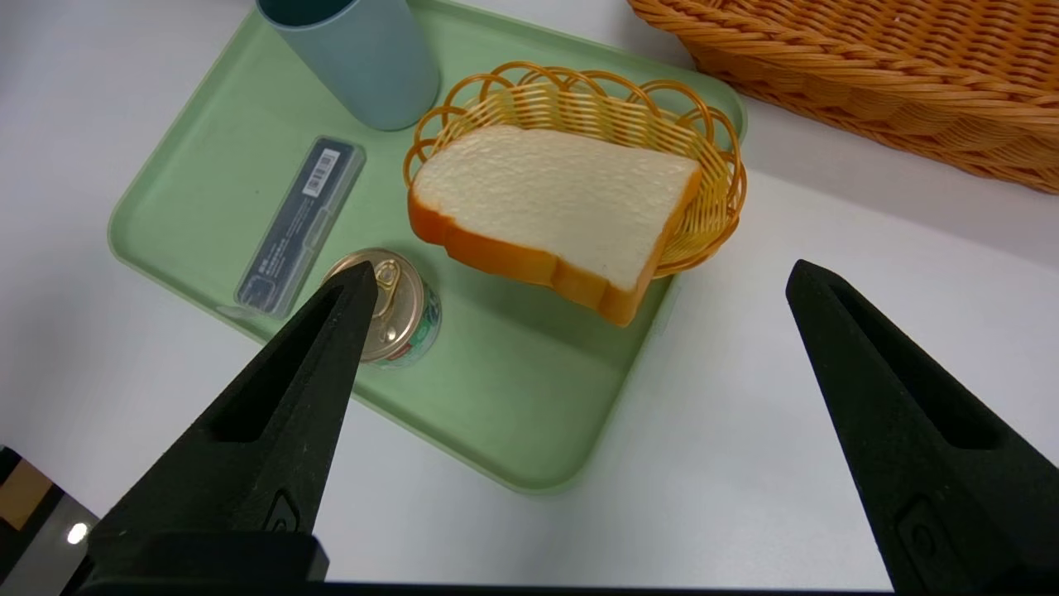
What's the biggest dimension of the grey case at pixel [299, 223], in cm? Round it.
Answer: 13 cm
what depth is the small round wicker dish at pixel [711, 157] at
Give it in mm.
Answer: 279 mm
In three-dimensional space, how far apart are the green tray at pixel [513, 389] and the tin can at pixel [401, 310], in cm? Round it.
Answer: 8 cm
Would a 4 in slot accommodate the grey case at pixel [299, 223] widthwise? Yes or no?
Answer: yes
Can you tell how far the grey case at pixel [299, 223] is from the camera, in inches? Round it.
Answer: 14 in
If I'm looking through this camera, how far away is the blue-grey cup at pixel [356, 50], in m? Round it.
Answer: 0.29 m
